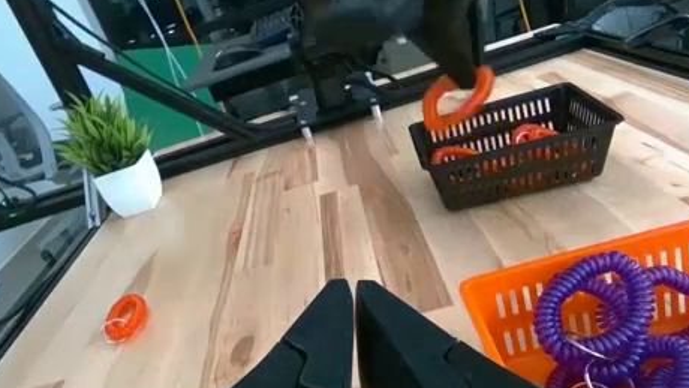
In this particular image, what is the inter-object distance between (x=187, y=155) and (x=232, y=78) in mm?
328

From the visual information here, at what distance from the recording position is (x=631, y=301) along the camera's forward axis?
232mm

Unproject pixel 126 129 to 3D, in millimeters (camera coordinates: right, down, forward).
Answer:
(-287, -85, 624)

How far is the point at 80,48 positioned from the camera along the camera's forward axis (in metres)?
0.679

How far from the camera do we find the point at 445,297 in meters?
0.343

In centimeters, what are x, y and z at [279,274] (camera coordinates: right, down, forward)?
(-5.8, 7.2, 42.7)

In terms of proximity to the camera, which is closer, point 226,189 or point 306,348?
point 306,348

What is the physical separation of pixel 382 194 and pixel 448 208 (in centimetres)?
8.9

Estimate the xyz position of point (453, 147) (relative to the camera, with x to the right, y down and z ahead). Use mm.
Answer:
(104, -45, 482)

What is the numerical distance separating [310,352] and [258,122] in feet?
2.636

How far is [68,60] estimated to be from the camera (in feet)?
2.225

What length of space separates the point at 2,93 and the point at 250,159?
2830 millimetres

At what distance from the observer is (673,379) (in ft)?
0.694

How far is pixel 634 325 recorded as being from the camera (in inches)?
8.88

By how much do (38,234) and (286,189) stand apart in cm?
352.1

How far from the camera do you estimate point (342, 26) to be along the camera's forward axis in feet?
0.823

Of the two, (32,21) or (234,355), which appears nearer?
(234,355)

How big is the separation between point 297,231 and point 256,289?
9.0cm

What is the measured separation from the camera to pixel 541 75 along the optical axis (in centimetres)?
68.2

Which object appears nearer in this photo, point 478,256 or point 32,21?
point 478,256

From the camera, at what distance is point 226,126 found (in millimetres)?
735

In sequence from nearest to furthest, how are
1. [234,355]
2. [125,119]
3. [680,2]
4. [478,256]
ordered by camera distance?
1. [234,355]
2. [478,256]
3. [125,119]
4. [680,2]

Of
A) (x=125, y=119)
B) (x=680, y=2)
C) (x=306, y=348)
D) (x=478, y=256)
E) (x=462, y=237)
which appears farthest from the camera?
(x=680, y=2)
